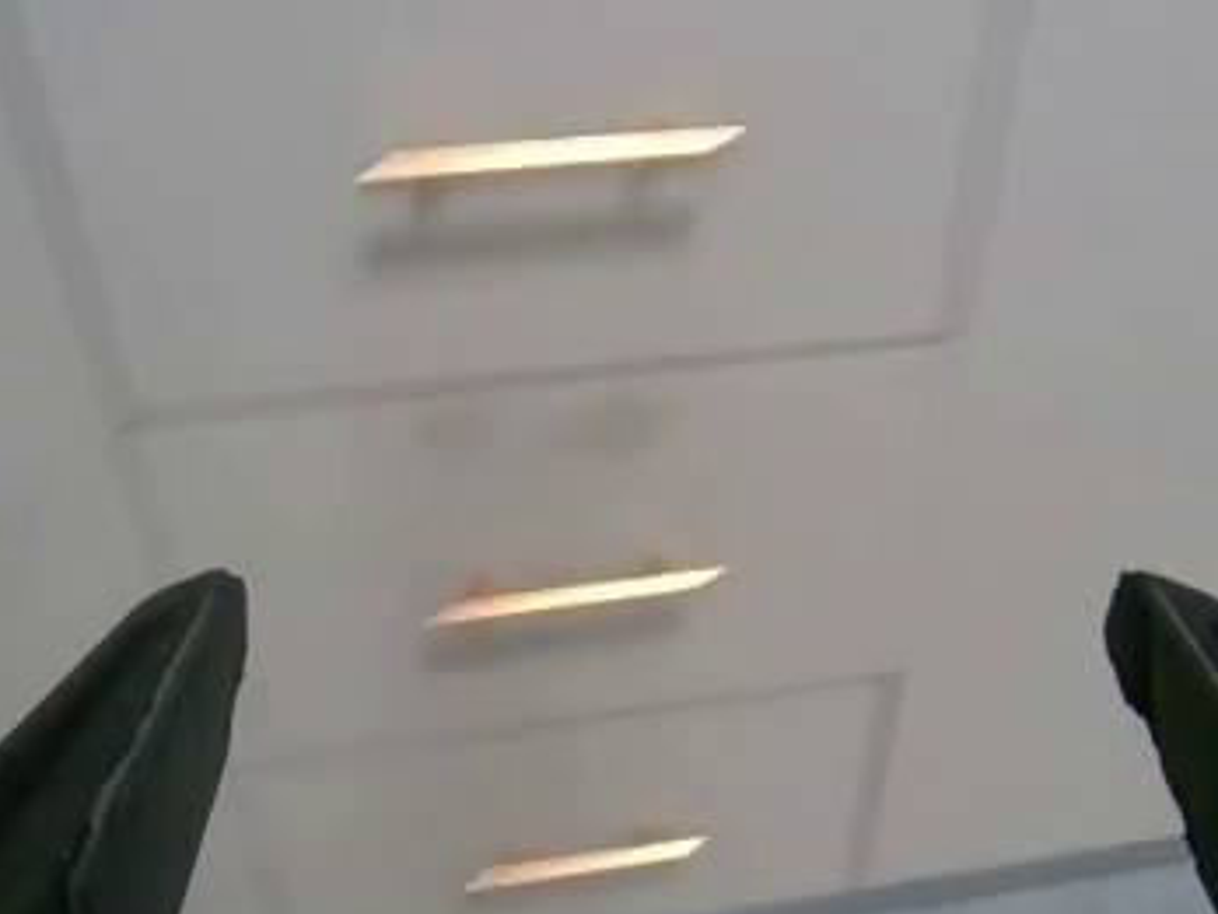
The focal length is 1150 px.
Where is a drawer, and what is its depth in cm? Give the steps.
Pixel: (299, 281)
Opposite edges: (78, 204), (953, 204)
Apparent span = 953 - 78 = 875 px
Actual span ≈ 38.3 cm
Depth = focal length * actual span / apparent span = 1150 * 38.3 / 875 = 50.3 cm
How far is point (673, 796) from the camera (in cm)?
75.7
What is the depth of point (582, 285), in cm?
52.3
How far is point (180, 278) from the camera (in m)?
0.490
